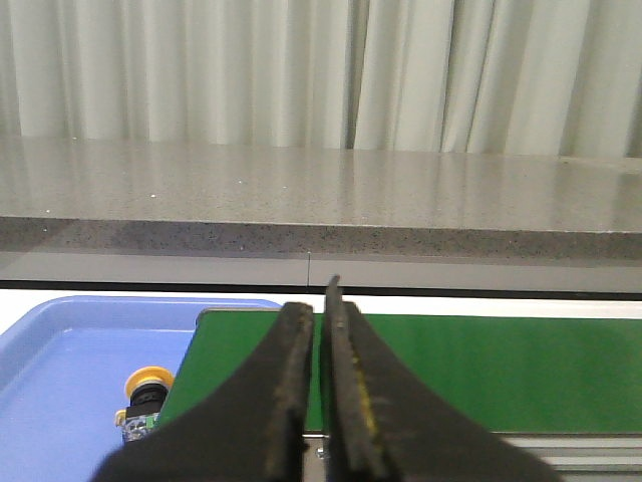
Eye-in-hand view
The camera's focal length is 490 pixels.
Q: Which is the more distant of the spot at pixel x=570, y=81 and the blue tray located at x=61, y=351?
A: spot at pixel x=570, y=81
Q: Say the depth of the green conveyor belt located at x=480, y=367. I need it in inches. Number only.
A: 14.6
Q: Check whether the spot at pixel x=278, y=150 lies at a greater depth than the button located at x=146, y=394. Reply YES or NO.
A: YES
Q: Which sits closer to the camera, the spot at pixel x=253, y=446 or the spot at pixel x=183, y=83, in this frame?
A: spot at pixel x=253, y=446
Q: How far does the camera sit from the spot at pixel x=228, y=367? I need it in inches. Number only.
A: 14.4
